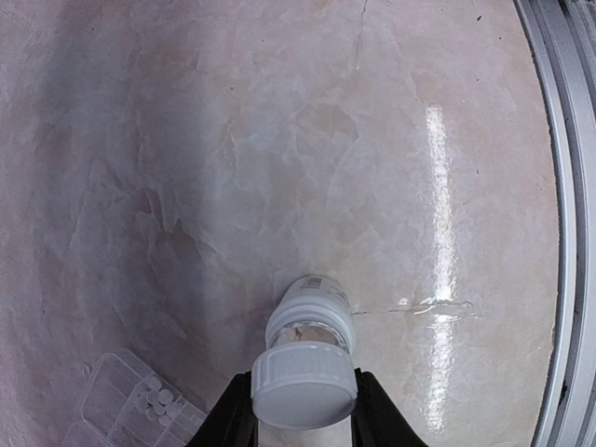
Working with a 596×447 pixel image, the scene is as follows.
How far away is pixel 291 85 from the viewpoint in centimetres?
15.5

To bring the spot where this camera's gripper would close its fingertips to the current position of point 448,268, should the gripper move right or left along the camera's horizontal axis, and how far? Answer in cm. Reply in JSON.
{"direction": "right", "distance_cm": 7.0}

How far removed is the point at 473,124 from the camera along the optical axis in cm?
14.5

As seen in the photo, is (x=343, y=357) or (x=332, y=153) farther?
(x=332, y=153)

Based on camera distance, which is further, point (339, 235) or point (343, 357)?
point (339, 235)

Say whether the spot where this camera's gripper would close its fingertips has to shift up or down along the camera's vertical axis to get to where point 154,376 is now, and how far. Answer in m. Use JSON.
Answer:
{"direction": "down", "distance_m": 0.034}

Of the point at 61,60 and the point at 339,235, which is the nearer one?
the point at 339,235

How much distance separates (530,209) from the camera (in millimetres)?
141

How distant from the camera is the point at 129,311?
6.31 inches

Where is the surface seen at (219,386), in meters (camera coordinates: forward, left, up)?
(0.155, 0.042, -0.084)

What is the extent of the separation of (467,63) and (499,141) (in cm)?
4.5

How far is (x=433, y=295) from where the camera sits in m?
0.146

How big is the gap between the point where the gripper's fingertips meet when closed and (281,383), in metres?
0.023

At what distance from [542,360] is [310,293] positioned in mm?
141

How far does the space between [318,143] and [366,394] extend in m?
0.112

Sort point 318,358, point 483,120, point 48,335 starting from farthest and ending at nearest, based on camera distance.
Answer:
point 48,335
point 483,120
point 318,358

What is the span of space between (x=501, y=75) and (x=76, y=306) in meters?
0.279

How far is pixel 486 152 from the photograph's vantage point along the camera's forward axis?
0.474 ft

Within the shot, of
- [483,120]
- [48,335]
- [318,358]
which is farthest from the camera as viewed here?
[48,335]

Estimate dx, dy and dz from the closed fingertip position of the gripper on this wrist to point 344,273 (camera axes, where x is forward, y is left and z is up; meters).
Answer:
(0.056, -0.019, 0.028)

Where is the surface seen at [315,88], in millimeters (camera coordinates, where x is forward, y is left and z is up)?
(154, -8, 67)

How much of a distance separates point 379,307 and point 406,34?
0.142 metres

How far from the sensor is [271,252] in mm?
154

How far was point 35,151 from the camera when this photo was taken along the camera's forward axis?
0.171 metres

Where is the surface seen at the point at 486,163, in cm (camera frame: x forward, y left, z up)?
(14.4, -9.4, 3.0)

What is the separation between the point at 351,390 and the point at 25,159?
243 millimetres

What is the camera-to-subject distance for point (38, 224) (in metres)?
0.169
